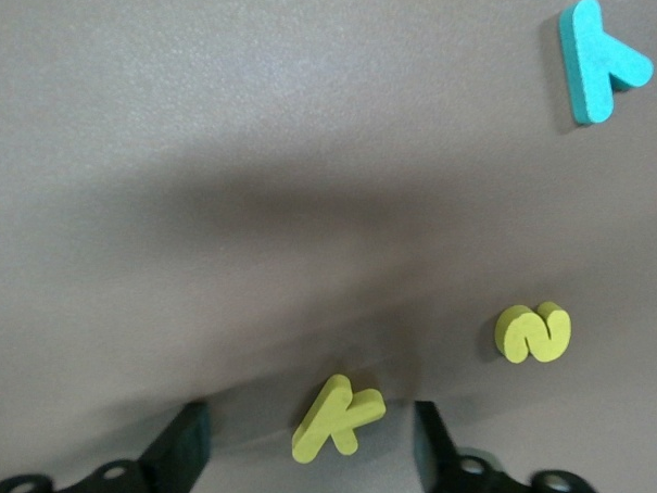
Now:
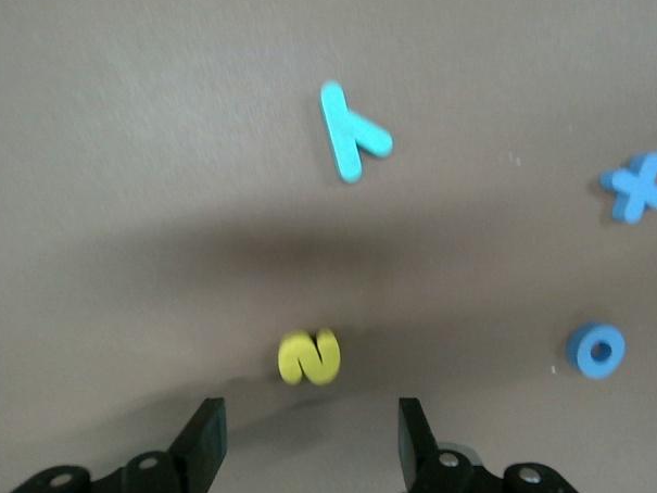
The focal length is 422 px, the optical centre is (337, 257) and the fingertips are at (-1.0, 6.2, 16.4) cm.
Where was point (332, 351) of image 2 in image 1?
[563, 327]
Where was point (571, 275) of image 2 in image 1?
out of view
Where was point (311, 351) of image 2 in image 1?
[539, 328]
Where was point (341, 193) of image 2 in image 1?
[578, 139]
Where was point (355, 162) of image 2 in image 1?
[607, 98]
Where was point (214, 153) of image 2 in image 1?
[419, 96]
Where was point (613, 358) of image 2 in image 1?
out of view
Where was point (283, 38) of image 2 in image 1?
out of view
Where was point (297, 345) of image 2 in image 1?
[524, 322]
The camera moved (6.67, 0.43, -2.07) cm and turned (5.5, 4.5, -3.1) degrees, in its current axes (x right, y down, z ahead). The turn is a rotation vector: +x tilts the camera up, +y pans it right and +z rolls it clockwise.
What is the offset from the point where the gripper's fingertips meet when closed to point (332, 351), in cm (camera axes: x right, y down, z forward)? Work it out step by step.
In image 1: (563, 327)
Lens distortion: small
Without the rotation = (563, 327) rotated by (-5.5, -4.5, 3.1) degrees = (521, 377)
Parallax in x = 521 - 332 = 189 px
Pixels from centre = 521 - 337 = 184 px
Depth = (focal length × move right - pixels from centre × move ahead) / parallax = (422 × 6.67 - 184 × (-2.07)) / 189 = (2814.74 - (-380.88)) / 189 = 3195.62 / 189 = 16.9 cm
Right of the camera = (x - centre x) × depth / focal length = (332 - 337) × 16.9 / 422 = -0.2 cm
Down from the camera = (y - centre y) × depth / focal length = (351 - 257) × 16.9 / 422 = 3.8 cm
From the fingertips = (right, down, depth) - fingertips = (-0.2, 3.8, 16.9) - (-1.0, 6.2, 16.4) = (0.8, -2.4, 0.5) cm
Would closing now pinch that exact spot? no
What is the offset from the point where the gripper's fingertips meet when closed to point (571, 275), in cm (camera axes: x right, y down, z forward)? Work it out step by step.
In image 1: out of view, so can't triangulate
Estimated depth ≈ 18.9 cm
Right of the camera = (x - centre x) × depth / focal length = (571 - 337) × 18.9 / 422 = 10.5 cm
Down from the camera = (y - centre y) × depth / focal length = (275 - 257) × 18.9 / 422 = 0.8 cm
From the fingertips = (right, down, depth) - fingertips = (10.5, 0.8, 18.9) - (-1.0, 6.2, 16.4) = (11.5, -5.4, 2.5) cm
Would closing now pinch that exact spot? no
